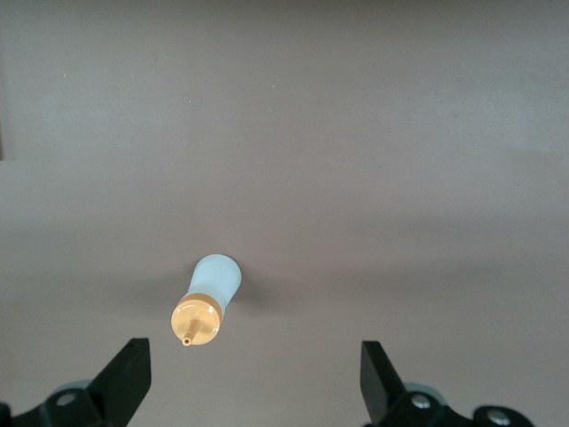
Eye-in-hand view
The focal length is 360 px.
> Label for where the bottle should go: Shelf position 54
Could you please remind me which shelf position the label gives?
The label gives shelf position 54.
> Let me know the depth of the bottle @ <206, 300>. In cm, please. Use a full sentence.
From the viewpoint of this photo, the bottle @ <206, 300> is 39 cm away.
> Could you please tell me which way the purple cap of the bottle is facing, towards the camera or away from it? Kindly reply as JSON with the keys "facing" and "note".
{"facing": "towards the camera", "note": "The cap is yellow-orange, not purple."}
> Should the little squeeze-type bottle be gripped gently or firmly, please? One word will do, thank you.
Gently
> Checking: how far is point <453, 138> from my camera right now in cm? Use a full sentence.
Point <453, 138> appears at a camera distance of 51 cm.
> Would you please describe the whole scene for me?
A small, pale blue object with a nozzle rests on a plain, greyish surface. Two black gripper fingers with metal screws reach in from the lower left and lower right corners. The rest of the surface is mostly empty, with soft shadows across it.
